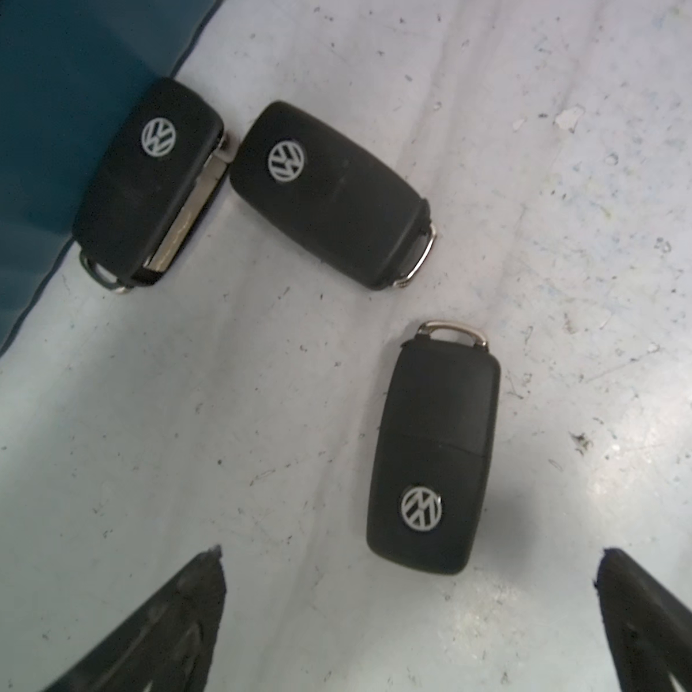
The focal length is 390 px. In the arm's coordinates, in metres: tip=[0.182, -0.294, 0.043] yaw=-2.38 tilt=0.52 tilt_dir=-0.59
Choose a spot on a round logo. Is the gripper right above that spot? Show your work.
Round logo: at (420, 506)
Going straight down, the gripper lands at: (399, 536)
Error right in the picture ≈ 0.006 m
Error up in the picture ≈ 0.008 m
Picture right, in the arm's axes = (cos(yaw), sin(yaw)) = (cos(-2.38), sin(-2.38)) = (-0.724, -0.690)
Picture up, in the arm's axes = (-sin(yaw), cos(yaw)) = (0.690, -0.724)
Move = error right × picture right + error up × picture up = 0.006 × (-0.724, -0.690) + 0.008 × (0.690, -0.724) = (0.001, -0.010) m
Goal = tip + move = (0.182, -0.294) + (0.001, -0.010) = (0.183, -0.304) m
Distance to move = √(0.001² + (-0.010)²) = 0.010 m
Lined up (within 0.02 m)? 0.010 < 0.02, so yes
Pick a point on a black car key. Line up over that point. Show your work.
Black car key: at (431, 467)
Going straight down, the gripper lands at: (399, 536)
Error right in the picture ≈ 0.009 m
Error up in the picture ≈ 0.019 m
Picture right, in the arm's axes = (cos(yaw), sin(yaw)) = (cos(-2.38), sin(-2.38)) = (-0.724, -0.690)
Picture up, in the arm's axes = (-sin(yaw), cos(yaw)) = (0.690, -0.724)
Move = error right × picture right + error up × picture up = 0.009 × (-0.724, -0.690) + 0.019 × (0.690, -0.724) = (0.007, -0.020) m
Goal = tip + move = (0.182, -0.294) + (0.007, -0.020) = (0.189, -0.314) m
Distance to move = √(0.007² + (-0.020)²) = 0.021 m
Lined up before the move (within 0.02 m)? 0.021 ≥ 0.02, so no
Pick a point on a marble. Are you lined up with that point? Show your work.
Marble: at (673, 169)
Going straight down, the gripper lands at: (399, 536)
Error right in the picture ≈ 0.081 m
Error up in the picture ≈ 0.100 m
Picture right, in the arm's axes = (cos(yaw), sin(yaw)) = (cos(-2.38), sin(-2.38)) = (-0.724, -0.690)
Picture up, in the arm's axes = (-sin(yaw), cos(yaw)) = (0.690, -0.724)
Move = error right × picture right + error up × picture up = 0.081 × (-0.724, -0.690) + 0.100 × (0.690, -0.724) = (0.010, -0.128) m
Goal = tip + move = (0.182, -0.294) + (0.010, -0.128) = (0.192, -0.422) m
Distance to move = √(0.010² + (-0.128)²) = 0.128 m
Lined up (within 0.02 m)? 0.128 ≥ 0.02, so no
